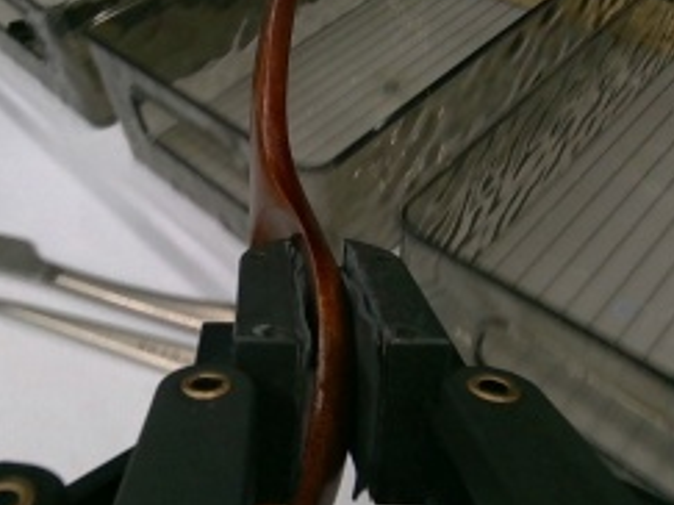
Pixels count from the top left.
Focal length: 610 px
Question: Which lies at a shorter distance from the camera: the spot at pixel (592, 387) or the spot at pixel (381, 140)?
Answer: the spot at pixel (592, 387)

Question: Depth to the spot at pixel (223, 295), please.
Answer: 0.255 m

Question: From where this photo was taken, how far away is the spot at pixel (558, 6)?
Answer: 0.255 m

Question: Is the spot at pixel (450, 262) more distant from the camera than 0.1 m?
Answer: yes

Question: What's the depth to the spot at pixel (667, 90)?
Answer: 0.326 m

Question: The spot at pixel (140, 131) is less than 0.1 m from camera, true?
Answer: no

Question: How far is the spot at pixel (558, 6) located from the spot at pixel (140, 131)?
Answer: 0.189 m

